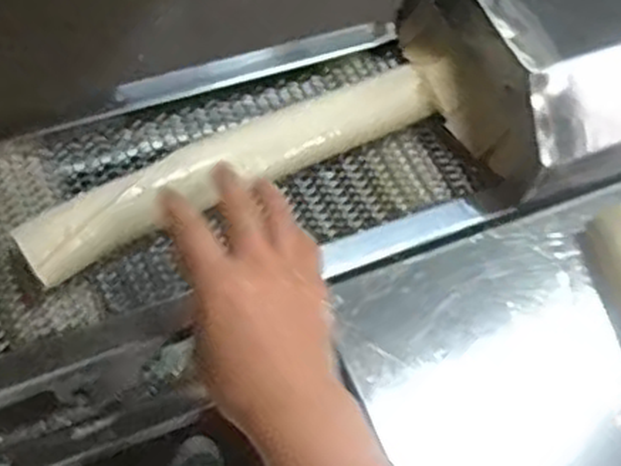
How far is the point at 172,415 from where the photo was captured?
0.627 m

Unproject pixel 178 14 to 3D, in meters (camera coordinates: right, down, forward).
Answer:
(-0.352, -0.581, 2.165)

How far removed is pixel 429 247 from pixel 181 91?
23.3cm

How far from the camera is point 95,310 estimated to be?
0.570 m

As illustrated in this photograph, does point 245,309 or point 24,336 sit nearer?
point 245,309

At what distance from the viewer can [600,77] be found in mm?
583

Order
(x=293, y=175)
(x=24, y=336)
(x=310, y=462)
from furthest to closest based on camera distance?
1. (x=293, y=175)
2. (x=24, y=336)
3. (x=310, y=462)

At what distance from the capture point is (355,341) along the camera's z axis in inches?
22.29

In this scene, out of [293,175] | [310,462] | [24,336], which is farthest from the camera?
[293,175]

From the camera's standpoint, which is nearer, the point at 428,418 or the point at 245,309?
the point at 245,309

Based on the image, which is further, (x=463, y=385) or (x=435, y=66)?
(x=435, y=66)

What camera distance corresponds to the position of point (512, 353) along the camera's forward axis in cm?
58.2

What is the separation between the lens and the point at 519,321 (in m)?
0.590

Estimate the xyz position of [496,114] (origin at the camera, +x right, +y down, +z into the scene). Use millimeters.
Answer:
(144, -92, 627)

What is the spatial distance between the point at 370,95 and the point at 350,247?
0.120 m

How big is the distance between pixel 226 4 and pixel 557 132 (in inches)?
70.29

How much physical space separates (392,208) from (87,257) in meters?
0.233

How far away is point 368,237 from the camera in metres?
0.605

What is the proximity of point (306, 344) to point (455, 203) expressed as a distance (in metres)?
0.226

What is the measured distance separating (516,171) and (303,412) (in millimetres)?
287

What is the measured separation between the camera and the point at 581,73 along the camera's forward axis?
577 millimetres

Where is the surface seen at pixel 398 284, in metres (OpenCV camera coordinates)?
(0.064, 0.038, 0.588)

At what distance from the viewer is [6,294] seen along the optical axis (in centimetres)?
56.3
